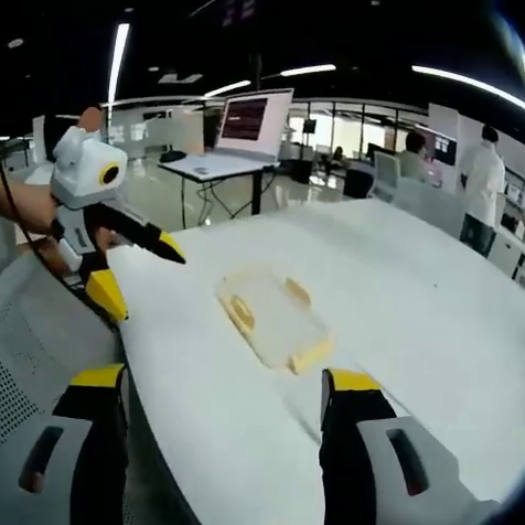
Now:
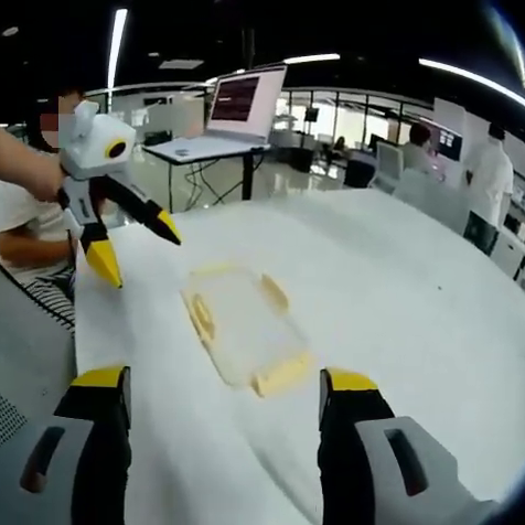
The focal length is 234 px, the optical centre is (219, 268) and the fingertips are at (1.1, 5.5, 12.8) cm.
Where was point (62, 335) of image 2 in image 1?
[108, 336]
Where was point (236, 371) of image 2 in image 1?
[274, 355]
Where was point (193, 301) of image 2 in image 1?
[231, 301]
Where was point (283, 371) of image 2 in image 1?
[311, 355]
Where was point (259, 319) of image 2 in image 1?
[287, 314]
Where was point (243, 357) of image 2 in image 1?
[278, 344]
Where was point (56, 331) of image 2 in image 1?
[102, 332]
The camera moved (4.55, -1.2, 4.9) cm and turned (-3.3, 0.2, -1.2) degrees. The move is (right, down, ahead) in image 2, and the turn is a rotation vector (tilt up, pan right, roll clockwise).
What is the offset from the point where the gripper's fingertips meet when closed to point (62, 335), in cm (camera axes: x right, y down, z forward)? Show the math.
Match in image 1: (108, 336)
Lens distortion: too large to triangulate
Estimated depth: about 23.6 cm
Right of the camera: about -19.6 cm
Down from the camera: about 8.4 cm
From the fingertips = (right, down, depth) - fingertips = (-19.6, 8.4, 23.6) - (1.1, 5.5, 12.8) = (-20.7, 2.9, 10.8) cm
If I closed now, would that point be between the fingertips? no
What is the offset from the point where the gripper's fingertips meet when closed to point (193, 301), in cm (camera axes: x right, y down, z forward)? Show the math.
Match in image 1: (231, 301)
Lens distortion: small
Corrected for the turn = (231, 301) rotated by (3.3, -0.2, 1.2) degrees = (230, 288)
Parallax in x = 230 - 193 = 37 px
Pixels from centre = 230 - 219 = 11 px
Depth = (focal length * move right - pixels from centre * move ahead) / parallax = (234 * 4.55 - 11 * 4.9) / 37 = (1064.7 - 53.9) / 37 = 1010.8 / 37 = 27.3 cm
Right of the camera = (x - centre x) * depth / focal length = (193 - 219) * 27.3 / 234 = -3.0 cm
Down from the camera = (y - centre y) * depth / focal length = (301 - 268) * 27.3 / 234 = 3.9 cm
From the fingertips = (right, down, depth) - fingertips = (-3.0, 3.9, 27.3) - (1.1, 5.5, 12.8) = (-4.1, -1.6, 14.5) cm
If I closed now, would that point be between the fingertips? no
